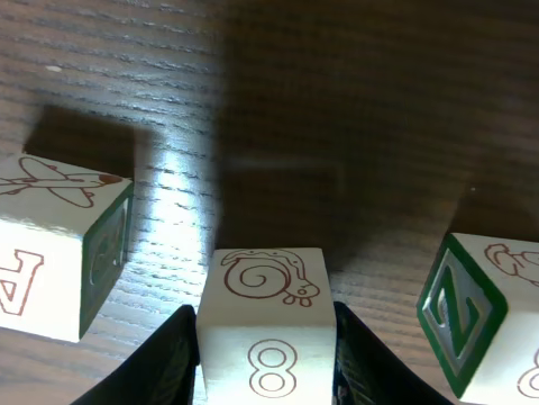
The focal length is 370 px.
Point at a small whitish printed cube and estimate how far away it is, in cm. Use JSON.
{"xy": [28, 224], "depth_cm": 6.9}
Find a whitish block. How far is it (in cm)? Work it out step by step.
Location: (265, 316)
Edges: (197, 326), (335, 326)
Apparent span = 335 - 197 = 138 px
Physical span: about 2.9 cm
Depth = focal length * physical span / apparent span = 370 * 2.9 / 138 = 7.8 cm
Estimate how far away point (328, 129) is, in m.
0.087
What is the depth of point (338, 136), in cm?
8.8
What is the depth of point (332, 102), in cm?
8.5
